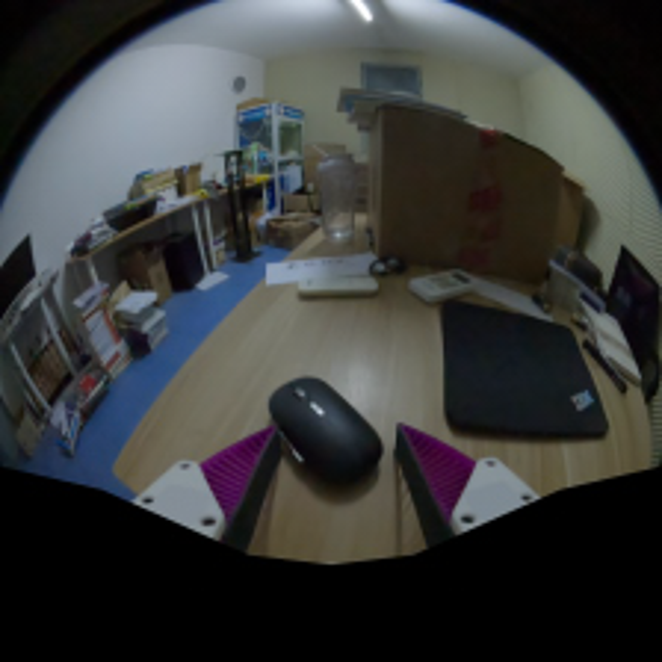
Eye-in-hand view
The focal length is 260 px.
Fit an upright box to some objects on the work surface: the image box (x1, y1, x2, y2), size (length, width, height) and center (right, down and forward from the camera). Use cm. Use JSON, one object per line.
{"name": "black computer mouse", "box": [269, 378, 381, 482], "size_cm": [9.5, 5.3, 3.3], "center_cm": [-0.7, 7.5, 18.6]}

